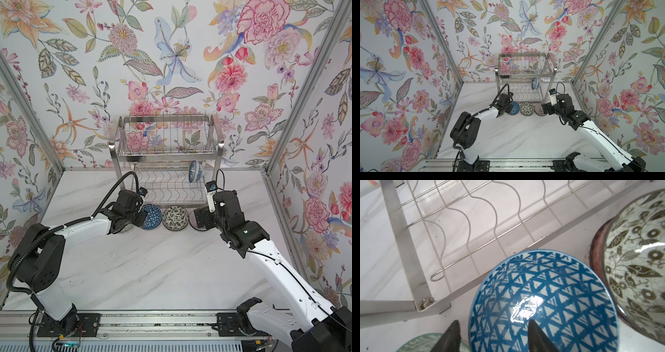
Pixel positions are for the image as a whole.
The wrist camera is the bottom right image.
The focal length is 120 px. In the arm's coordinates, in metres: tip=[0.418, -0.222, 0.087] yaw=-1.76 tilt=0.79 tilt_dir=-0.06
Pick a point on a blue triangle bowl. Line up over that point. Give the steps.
Blue triangle bowl: pixel (548, 302)
Where the gripper would land: (497, 320)
Offset right in the image ≈ 0.055 m
Offset up in the image ≈ 0.017 m
Image right, in the arm's axes = (cos(yaw), sin(yaw)) = (cos(-1.76), sin(-1.76)) = (-0.188, -0.982)
Image up, in the arm's axes = (-sin(yaw), cos(yaw)) = (0.982, -0.188)
Move = offset right · image right + offset up · image up = 0.055 · (-0.188, -0.982) + 0.017 · (0.982, -0.188) = (0.006, -0.057) m
Goal = tip + move = (0.418, -0.222) + (0.006, -0.057) = (0.424, -0.279) m
Length of the move = √(0.006² + (-0.057)²) = 0.057 m
Lined up to begin with (within 0.02 m)? 0.057 ≥ 0.02, so no
